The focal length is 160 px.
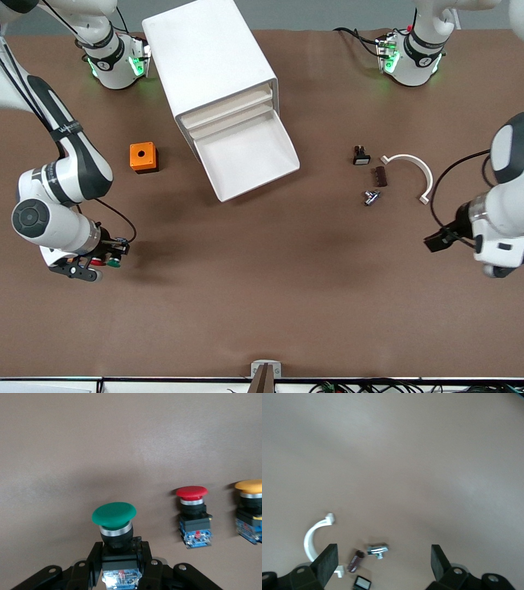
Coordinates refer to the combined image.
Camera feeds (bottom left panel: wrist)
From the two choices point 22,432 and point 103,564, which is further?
point 22,432

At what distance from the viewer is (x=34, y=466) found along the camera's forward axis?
0.22 m

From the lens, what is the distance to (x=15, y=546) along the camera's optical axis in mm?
244

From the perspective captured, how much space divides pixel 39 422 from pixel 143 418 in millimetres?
139

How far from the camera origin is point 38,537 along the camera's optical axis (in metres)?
0.24

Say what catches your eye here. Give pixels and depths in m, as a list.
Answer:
- green button [113,514]: 0.135 m

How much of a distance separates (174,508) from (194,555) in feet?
0.26

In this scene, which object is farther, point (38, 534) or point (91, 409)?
point (38, 534)

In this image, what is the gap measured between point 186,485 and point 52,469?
0.623 ft

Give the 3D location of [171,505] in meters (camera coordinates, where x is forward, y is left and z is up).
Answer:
(0.225, -0.056, -0.019)

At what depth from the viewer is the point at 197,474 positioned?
0.22 metres

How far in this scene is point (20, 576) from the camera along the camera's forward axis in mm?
253

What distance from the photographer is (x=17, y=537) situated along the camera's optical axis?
24.1cm

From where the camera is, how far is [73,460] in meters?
0.22

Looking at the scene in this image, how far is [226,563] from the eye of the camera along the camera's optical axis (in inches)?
9.39

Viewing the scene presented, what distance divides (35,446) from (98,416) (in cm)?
9.7

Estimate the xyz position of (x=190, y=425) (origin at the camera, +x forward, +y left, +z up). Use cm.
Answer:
(20.6, -7.7, 8.7)

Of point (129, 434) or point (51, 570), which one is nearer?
point (51, 570)
